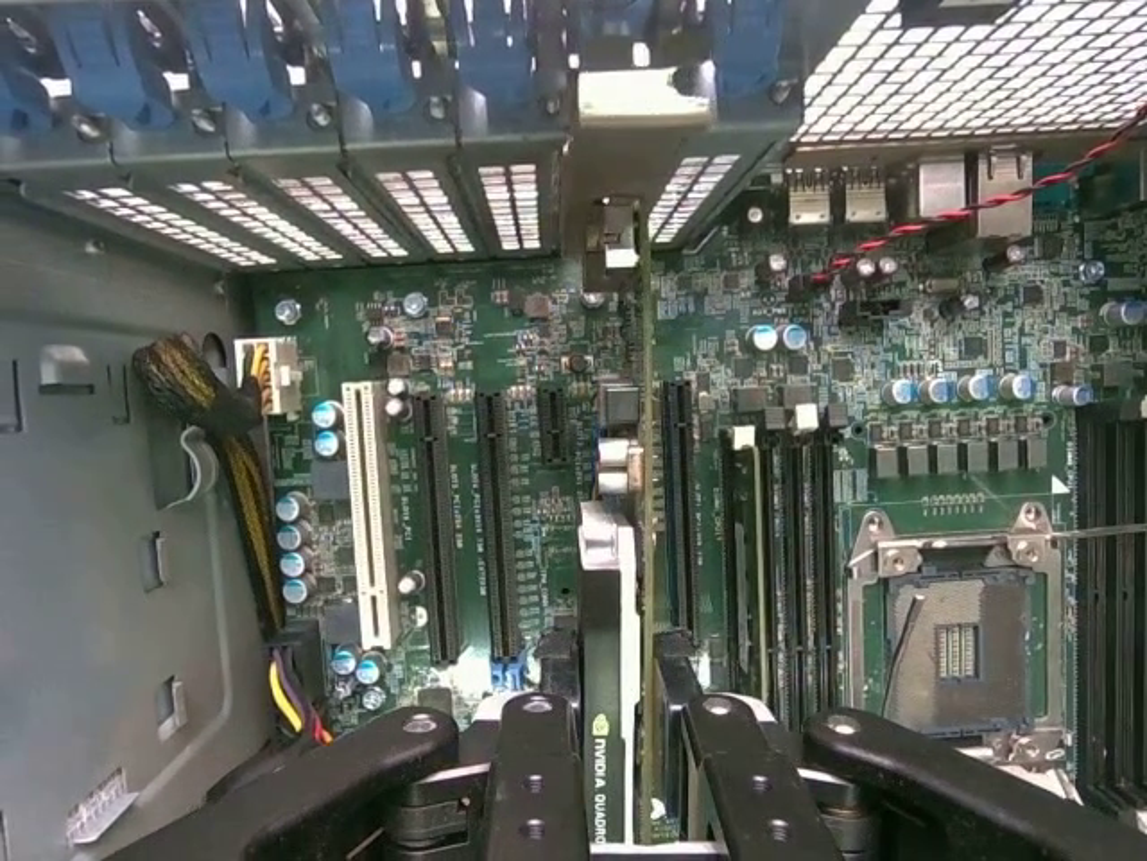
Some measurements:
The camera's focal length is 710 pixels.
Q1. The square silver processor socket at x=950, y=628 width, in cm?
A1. Roughly 7.7 cm.

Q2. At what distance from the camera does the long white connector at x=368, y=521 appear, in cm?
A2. Roughly 22.6 cm.

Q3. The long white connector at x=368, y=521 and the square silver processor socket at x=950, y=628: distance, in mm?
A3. Roughly 202 mm.

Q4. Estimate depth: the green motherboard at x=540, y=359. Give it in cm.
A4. Roughly 23.5 cm.

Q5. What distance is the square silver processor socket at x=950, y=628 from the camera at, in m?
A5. Roughly 0.244 m.

